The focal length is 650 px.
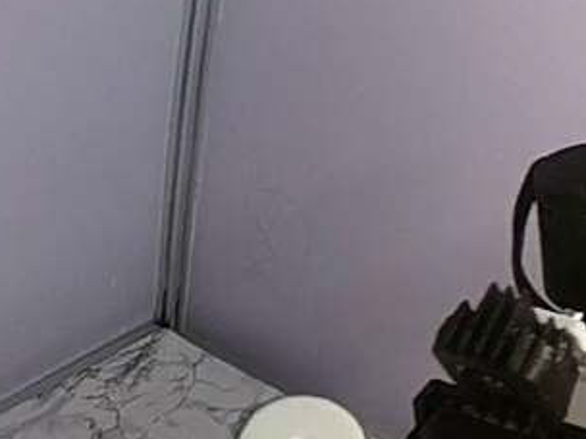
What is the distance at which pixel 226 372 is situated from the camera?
2.823ft

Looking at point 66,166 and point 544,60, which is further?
point 66,166

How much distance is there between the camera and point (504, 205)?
2.216 feet

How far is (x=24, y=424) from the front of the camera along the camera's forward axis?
2.291 feet

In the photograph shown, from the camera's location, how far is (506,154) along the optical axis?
66.0 centimetres

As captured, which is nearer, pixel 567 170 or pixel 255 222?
pixel 567 170

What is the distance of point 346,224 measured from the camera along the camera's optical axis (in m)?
0.791

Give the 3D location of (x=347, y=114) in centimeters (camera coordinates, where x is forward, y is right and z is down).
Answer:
(75.2, 6.4, -12.2)

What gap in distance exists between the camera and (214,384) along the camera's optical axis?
838 mm

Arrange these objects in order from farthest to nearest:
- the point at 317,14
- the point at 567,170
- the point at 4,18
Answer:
the point at 317,14, the point at 4,18, the point at 567,170

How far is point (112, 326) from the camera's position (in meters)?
0.892

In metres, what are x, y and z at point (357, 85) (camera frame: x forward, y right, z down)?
(0.735, 0.074, -0.153)

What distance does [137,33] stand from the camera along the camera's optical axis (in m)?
0.755

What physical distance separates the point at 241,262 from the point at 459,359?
0.728 metres

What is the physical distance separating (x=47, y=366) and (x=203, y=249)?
0.907 feet

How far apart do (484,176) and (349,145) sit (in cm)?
16.6

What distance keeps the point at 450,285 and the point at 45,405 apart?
0.506 metres

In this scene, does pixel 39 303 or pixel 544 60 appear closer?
pixel 544 60

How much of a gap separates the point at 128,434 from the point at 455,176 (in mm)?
478

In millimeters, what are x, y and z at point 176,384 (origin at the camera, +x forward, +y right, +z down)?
(822, -151, 215)

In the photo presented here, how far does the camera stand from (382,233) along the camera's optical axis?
0.765 meters

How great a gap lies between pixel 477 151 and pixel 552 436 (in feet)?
1.620

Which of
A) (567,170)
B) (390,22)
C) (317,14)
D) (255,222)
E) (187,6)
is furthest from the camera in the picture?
(255,222)
